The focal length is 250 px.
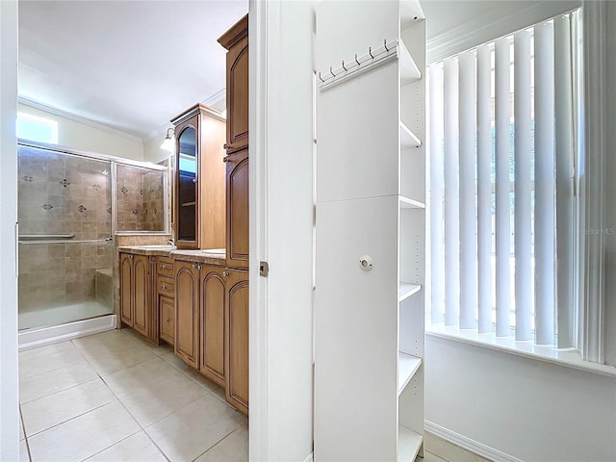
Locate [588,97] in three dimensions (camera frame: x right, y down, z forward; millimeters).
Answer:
(1195, -568, 1071)

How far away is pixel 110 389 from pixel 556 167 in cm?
296

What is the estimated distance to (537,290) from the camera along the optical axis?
121 centimetres

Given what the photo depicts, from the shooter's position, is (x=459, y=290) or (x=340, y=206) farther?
(x=459, y=290)

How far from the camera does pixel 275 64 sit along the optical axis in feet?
3.31

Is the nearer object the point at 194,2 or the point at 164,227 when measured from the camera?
the point at 194,2

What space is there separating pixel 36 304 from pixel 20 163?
1.48 meters

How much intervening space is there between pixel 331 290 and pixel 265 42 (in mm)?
1038

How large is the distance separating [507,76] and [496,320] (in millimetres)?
1250

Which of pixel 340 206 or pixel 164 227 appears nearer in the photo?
pixel 340 206

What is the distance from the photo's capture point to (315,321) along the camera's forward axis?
1.19 meters

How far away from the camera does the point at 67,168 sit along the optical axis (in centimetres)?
285

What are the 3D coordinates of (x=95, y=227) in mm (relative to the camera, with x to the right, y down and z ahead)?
(-2543, -40, 3014)

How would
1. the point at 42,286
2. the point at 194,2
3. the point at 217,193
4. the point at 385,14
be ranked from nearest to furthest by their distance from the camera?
the point at 385,14, the point at 194,2, the point at 217,193, the point at 42,286

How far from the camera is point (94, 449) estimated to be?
50.6 inches

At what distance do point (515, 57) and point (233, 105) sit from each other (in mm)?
1473

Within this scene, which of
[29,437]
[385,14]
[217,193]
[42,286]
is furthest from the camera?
[42,286]

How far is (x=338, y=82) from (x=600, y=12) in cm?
112

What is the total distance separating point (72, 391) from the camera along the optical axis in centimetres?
174

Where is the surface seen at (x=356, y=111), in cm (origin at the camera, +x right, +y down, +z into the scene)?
(20, -50, 104)

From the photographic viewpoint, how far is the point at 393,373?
937 millimetres

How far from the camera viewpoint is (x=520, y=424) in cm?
121

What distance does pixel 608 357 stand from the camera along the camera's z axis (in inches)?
41.0
